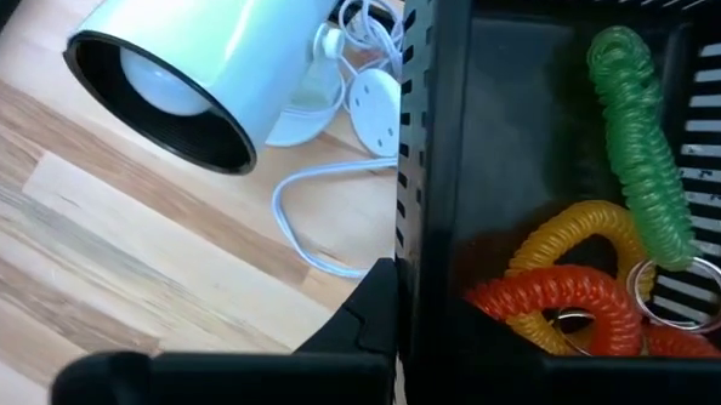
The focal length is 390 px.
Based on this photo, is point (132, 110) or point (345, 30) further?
point (345, 30)

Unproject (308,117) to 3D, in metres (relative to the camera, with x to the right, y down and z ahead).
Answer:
(-0.044, -0.073, 0.338)

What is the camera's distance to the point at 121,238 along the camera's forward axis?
34.8 cm

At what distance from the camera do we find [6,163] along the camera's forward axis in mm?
365

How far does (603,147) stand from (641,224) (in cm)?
3.1

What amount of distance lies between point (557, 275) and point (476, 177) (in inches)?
1.68

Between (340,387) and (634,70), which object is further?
(634,70)

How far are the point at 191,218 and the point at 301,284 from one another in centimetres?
11.5

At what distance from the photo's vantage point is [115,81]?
232mm

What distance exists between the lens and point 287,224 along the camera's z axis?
339mm

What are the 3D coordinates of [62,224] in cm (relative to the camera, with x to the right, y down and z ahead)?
(-27.0, 2.0, 35.3)

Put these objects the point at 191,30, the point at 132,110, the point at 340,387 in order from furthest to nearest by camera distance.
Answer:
the point at 132,110, the point at 191,30, the point at 340,387

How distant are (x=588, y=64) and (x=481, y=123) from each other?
0.045 m

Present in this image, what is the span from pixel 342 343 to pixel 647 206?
4.91 inches

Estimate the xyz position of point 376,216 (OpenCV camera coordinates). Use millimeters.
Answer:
(14, 12, 337)

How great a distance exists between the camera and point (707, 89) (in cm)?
14.1

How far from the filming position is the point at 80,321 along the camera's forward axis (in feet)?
1.114

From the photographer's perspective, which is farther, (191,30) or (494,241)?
(191,30)

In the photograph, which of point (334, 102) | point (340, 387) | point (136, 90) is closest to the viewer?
point (340, 387)

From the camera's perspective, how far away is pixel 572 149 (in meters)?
0.145

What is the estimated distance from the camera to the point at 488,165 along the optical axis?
0.470 ft

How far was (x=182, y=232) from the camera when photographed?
0.346 metres

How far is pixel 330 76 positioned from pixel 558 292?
228mm
